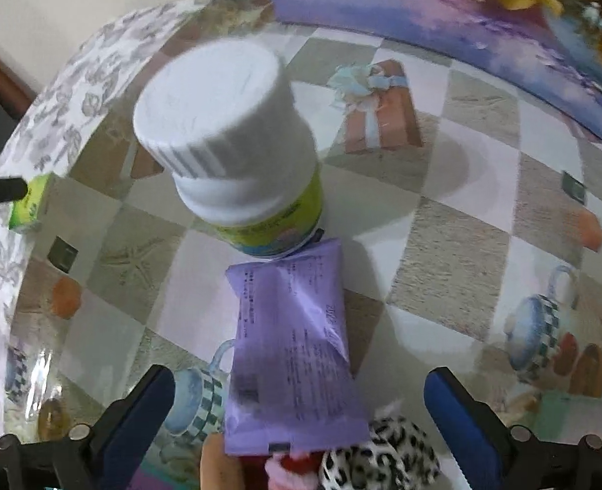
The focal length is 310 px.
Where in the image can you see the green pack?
(28, 206)

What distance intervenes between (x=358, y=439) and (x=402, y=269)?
8.9 centimetres

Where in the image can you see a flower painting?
(515, 2)

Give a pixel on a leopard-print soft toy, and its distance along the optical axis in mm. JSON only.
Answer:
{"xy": [376, 485], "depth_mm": 88}

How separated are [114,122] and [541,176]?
318 mm

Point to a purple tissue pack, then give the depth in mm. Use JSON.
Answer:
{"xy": [292, 351], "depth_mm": 121}

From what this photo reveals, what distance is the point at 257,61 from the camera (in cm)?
7.9

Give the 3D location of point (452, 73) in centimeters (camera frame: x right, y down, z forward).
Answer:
(12.0, -14.0, 19.6)

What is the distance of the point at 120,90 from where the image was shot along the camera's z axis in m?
0.246

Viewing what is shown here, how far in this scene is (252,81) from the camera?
0.076m

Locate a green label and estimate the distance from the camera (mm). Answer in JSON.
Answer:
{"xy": [273, 228], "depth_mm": 123}

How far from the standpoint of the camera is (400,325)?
0.479 ft

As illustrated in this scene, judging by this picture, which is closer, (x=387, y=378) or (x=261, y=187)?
(x=261, y=187)

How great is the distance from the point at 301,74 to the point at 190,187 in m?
0.163

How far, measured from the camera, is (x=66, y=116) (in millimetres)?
258

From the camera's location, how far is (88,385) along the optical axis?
0.154 m

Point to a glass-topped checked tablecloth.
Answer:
[466,236]

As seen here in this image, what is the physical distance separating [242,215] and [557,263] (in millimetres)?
183

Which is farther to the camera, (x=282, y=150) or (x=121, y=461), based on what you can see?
(x=282, y=150)

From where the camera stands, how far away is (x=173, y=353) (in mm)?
157

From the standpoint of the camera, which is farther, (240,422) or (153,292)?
(153,292)

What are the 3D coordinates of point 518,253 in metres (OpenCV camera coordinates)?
(0.128, 0.001, 0.147)

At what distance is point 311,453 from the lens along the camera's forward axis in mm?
102
